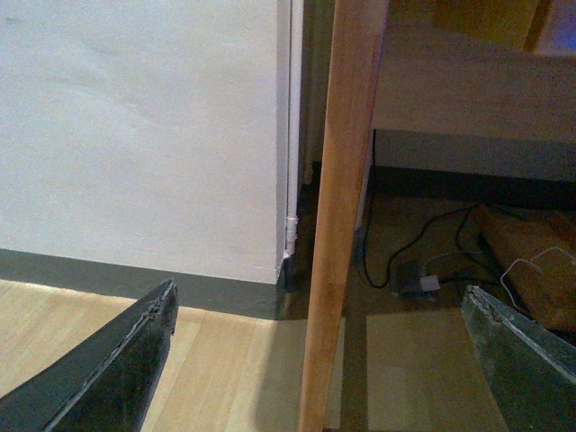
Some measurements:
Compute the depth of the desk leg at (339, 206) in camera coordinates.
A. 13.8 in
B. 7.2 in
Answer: A
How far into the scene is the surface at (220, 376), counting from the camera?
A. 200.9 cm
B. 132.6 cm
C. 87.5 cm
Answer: C
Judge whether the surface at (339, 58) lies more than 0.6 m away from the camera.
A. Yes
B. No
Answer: B
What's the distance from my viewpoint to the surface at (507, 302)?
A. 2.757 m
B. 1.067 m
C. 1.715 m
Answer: B
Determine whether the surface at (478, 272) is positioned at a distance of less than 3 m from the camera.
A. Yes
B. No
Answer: A
